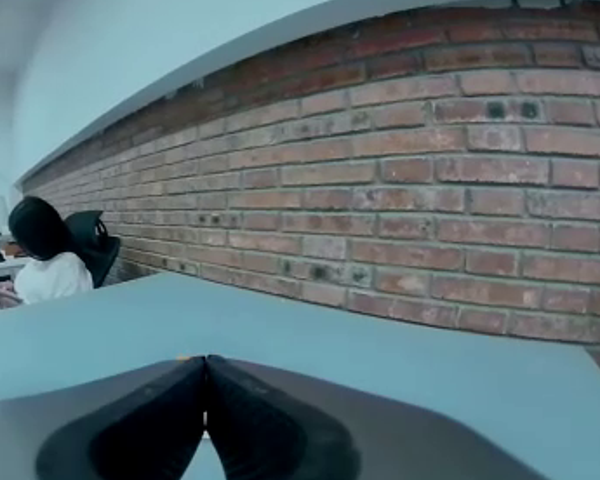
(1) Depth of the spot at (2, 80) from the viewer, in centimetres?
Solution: Roughly 167.9 cm from the viewpoint.
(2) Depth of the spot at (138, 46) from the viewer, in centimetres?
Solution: Roughly 68.5 cm from the viewpoint.
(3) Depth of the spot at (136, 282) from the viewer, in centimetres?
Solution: Roughly 75.9 cm from the viewpoint.
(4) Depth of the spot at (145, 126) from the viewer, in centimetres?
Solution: Roughly 90.4 cm from the viewpoint.
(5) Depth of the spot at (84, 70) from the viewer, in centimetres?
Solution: Roughly 87.9 cm from the viewpoint.
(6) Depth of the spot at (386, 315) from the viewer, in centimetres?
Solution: Roughly 62.7 cm from the viewpoint.
